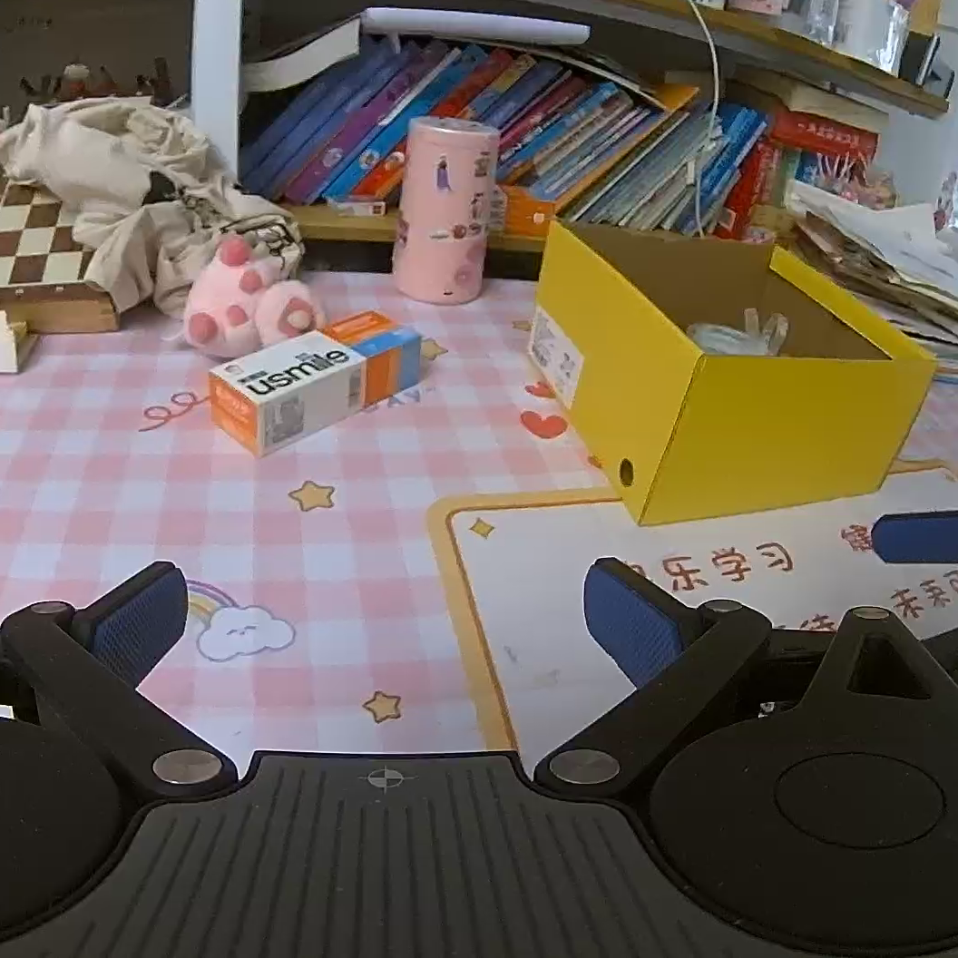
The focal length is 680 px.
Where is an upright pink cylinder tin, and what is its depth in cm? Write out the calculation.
Position in the image: (446, 210)
Edges: (401, 205), (489, 216)
Apparent span = sqrt((489 - 401)^2 + (216 - 205)^2) = 89 px
True span: about 8.0 cm
Depth = focal length * true span / apparent span = 680 * 8.0 / 89 = 61.1 cm
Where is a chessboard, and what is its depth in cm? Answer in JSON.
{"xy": [34, 251], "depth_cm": 50.2}
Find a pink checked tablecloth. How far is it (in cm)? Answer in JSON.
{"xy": [70, 469], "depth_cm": 38.3}
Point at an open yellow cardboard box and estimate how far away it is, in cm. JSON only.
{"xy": [750, 405], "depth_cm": 34.6}
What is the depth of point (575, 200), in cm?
74.7
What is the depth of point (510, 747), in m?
0.26
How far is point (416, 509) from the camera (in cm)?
38.4
